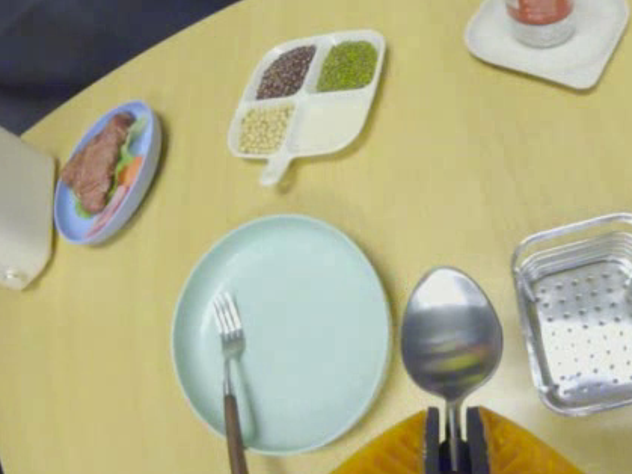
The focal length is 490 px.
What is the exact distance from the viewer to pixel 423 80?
1.416 feet

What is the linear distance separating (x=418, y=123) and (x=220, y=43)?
374 millimetres

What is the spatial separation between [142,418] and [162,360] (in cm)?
7.8

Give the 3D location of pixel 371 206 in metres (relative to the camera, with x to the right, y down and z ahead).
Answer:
(0.046, -0.029, 0.404)

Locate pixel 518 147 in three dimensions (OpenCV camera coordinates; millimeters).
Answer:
(159, -83, 359)

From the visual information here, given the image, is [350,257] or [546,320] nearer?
[546,320]

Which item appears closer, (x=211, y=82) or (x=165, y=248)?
(x=165, y=248)

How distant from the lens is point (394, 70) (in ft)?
1.489

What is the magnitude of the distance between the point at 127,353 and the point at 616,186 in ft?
1.653

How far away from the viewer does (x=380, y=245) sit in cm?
38.6

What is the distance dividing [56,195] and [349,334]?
48.9 cm

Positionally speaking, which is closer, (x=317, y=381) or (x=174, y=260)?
(x=317, y=381)

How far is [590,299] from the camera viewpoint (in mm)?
278

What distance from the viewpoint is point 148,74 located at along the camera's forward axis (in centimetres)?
69.5

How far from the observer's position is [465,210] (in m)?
0.361

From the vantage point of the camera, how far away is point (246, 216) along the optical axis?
47.0 centimetres

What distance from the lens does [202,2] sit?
30.30 inches

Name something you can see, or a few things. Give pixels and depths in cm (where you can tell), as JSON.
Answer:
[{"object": "fork", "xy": [230, 388], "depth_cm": 38.4}, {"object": "pale green plate", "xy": [305, 313], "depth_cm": 38.7}, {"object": "white coaster", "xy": [581, 55], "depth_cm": 35.2}, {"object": "spoon", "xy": [450, 335]}, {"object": "metal cutlery holder", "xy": [602, 313], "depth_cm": 27.2}]
